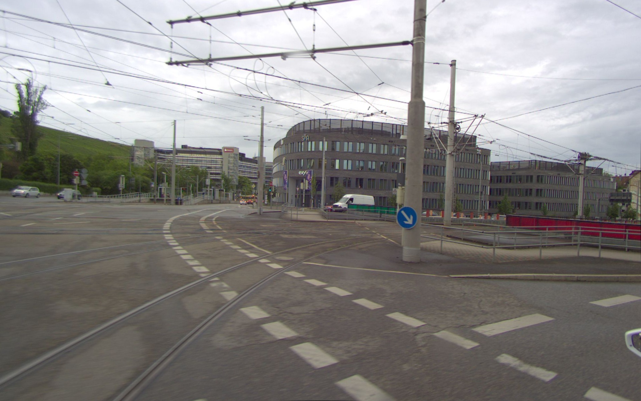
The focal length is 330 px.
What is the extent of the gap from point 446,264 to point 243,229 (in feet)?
23.0

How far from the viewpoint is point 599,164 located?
108 ft

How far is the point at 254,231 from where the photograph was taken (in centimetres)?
1137

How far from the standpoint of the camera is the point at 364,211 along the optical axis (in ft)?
111

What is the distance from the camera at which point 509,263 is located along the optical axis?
8.46m

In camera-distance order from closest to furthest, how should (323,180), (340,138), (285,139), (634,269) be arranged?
(634,269), (323,180), (340,138), (285,139)

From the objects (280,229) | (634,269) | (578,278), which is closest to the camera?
(578,278)

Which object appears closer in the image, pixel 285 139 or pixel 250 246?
pixel 250 246

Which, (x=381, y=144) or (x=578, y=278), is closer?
(x=578, y=278)

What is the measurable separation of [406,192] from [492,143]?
39.7ft

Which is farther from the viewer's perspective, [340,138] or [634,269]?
[340,138]

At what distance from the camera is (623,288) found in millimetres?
6038

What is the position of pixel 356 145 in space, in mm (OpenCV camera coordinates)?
(7156, -11699, 69711)

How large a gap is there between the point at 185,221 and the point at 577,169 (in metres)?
38.4

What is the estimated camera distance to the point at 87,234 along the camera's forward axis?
280 inches

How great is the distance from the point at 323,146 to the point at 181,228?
61.2 m

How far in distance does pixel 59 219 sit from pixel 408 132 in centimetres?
1168

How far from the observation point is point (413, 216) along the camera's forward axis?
29.0ft

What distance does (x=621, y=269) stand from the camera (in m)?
8.30

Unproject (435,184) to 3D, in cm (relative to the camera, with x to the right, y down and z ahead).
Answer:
(2614, -412, 7607)

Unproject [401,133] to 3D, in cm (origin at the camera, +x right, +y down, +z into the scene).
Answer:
(301, -255, 1257)

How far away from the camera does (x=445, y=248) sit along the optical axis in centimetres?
1135

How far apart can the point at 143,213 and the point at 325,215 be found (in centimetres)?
1424
